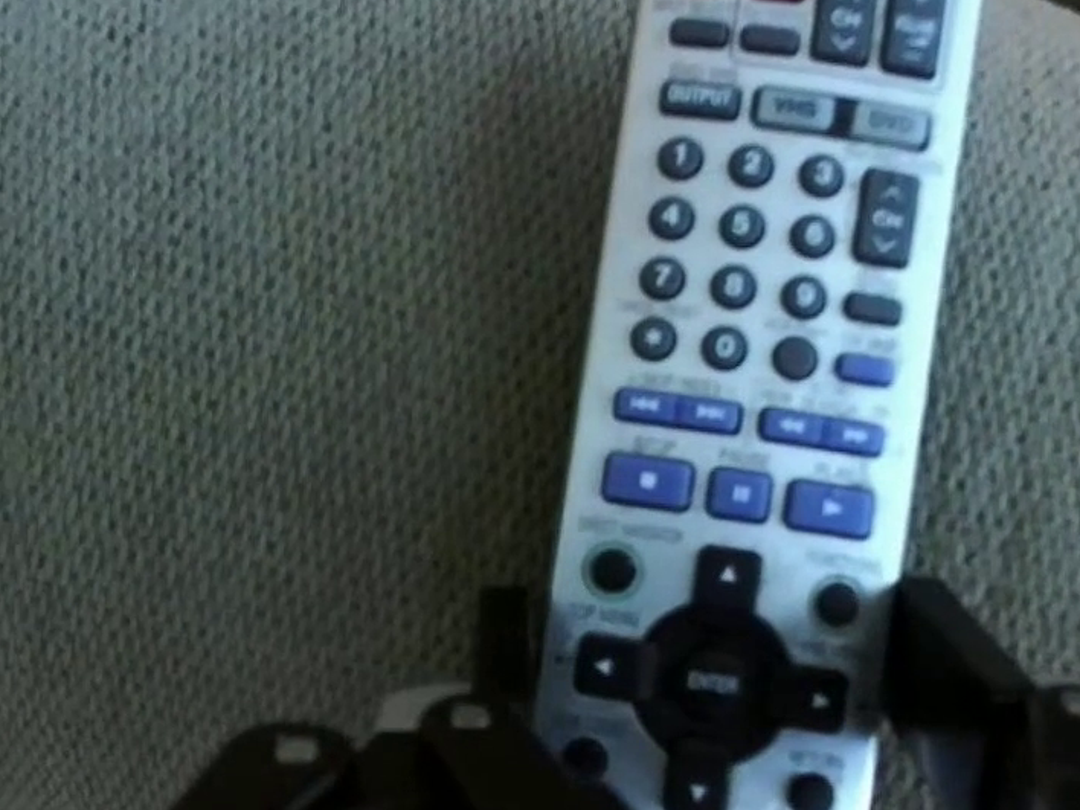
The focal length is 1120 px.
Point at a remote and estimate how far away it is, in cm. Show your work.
Location: (757, 391)
Opposite edges: (583, 377), (922, 424)
Span in the image = √((922 - 583)² + (424 - 377)²) = 342 px
Real span ≈ 5.0 cm
Distance from the camera = focal length × real span / span in the image = 1120 × 5.0 / 342 = 16.4 cm
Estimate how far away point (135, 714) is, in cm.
20.7
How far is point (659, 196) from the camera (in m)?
0.167
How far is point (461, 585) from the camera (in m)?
0.193
